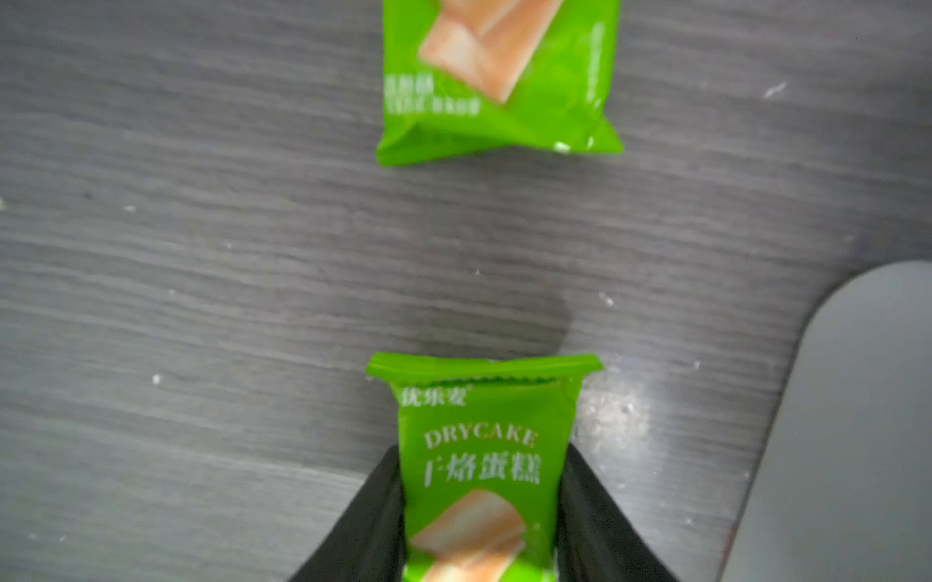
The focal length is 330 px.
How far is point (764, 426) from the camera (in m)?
0.089
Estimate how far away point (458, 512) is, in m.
0.069
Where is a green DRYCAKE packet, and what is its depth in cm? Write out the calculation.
Location: (500, 69)
Opposite edges: (384, 82), (610, 82)
Size in pixels = 610 − 384 = 226 px
Actual size ≈ 4.3 cm
Depth = focal length × actual size / size in pixels = 330 × 4.3 / 226 = 6.3 cm
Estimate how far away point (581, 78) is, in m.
0.061
